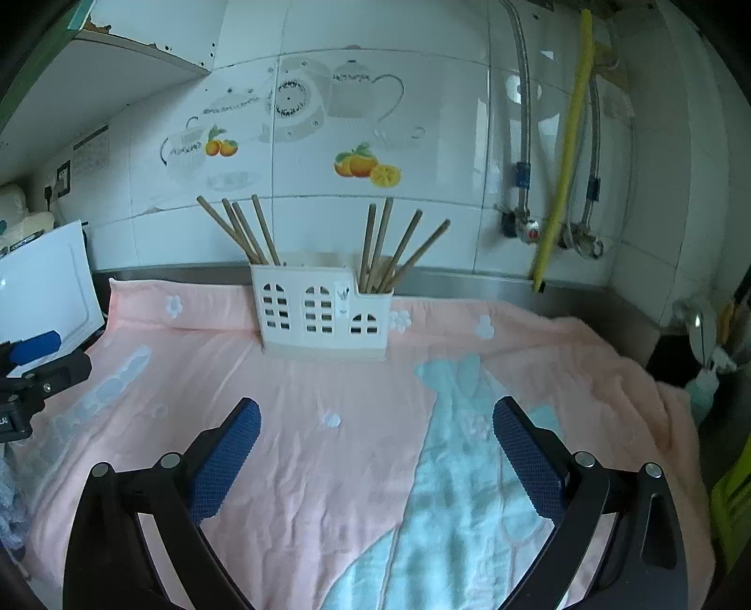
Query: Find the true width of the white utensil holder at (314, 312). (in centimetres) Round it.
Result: 19 centimetres
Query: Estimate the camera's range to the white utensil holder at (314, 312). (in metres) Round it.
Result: 0.38 metres
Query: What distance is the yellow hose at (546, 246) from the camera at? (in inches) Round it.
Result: 17 inches
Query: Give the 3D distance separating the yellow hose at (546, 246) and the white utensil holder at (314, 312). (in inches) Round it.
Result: 15 inches
